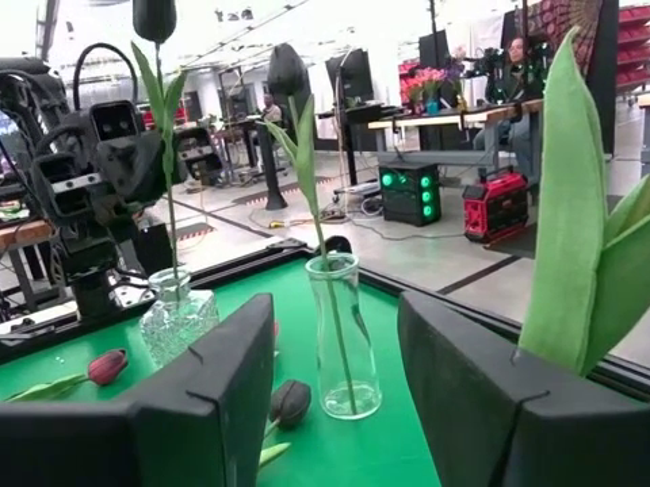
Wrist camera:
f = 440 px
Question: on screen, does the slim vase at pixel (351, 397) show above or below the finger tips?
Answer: below

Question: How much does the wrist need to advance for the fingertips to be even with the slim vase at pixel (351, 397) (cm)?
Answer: 22.0 centimeters

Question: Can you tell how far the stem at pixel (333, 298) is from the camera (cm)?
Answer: 36.9 centimeters

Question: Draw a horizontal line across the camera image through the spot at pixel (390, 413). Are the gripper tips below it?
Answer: no

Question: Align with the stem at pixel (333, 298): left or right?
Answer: right

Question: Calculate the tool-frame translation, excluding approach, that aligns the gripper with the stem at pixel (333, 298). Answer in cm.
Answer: right 2.5 centimeters, then down 11.9 centimeters

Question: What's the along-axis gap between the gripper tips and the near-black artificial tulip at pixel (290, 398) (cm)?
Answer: 22.0 centimeters

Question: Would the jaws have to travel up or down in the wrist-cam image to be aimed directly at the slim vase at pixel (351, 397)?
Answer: down

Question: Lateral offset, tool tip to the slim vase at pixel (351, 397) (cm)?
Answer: right 4.3 centimeters

